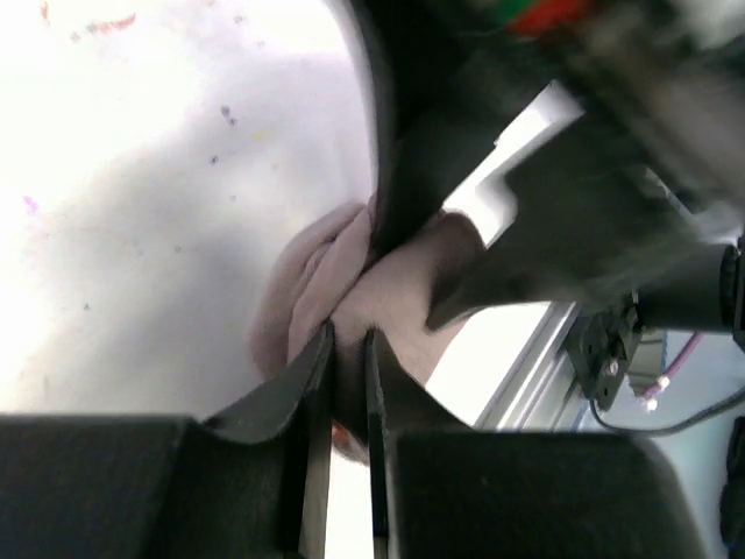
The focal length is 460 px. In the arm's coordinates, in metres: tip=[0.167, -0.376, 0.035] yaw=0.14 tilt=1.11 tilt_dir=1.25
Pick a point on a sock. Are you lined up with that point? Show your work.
Sock: at (304, 284)
Where the gripper would land if lowered vertically: (352, 336)
Offset right in the picture: about -0.009 m
Offset up in the picture: about 0.017 m
Picture right, in the arm's axes = (cos(yaw), sin(yaw)) = (cos(0.14), sin(0.14)) = (0.990, 0.140)
Picture up, in the arm's axes = (-sin(yaw), cos(yaw)) = (-0.140, 0.990)
Move = offset right * picture right + offset up * picture up = -0.009 * (0.990, 0.140) + 0.017 * (-0.140, 0.990) = (-0.011, 0.016) m
Goal = tip + move = (0.167, -0.376) + (-0.011, 0.016) = (0.156, -0.360) m
Length of the move = sqrt((-0.011)^2 + 0.016^2) = 0.019 m
Lined up (within 0.02 m)? 0.019 < 0.02, so yes
